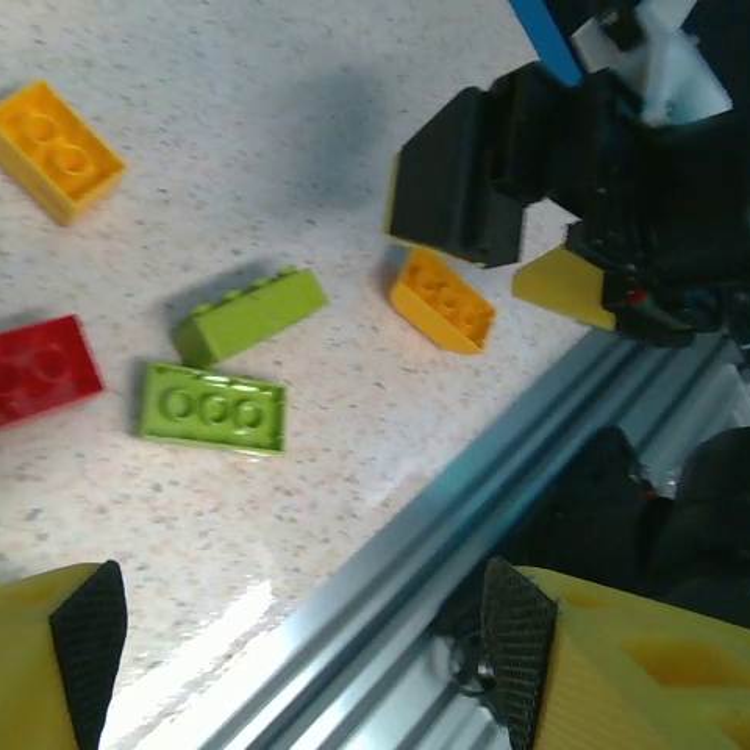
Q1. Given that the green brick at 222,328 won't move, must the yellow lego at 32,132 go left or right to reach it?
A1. Right

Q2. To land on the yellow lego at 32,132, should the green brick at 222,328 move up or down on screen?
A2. Up

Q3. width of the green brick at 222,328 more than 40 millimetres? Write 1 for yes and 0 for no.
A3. 0

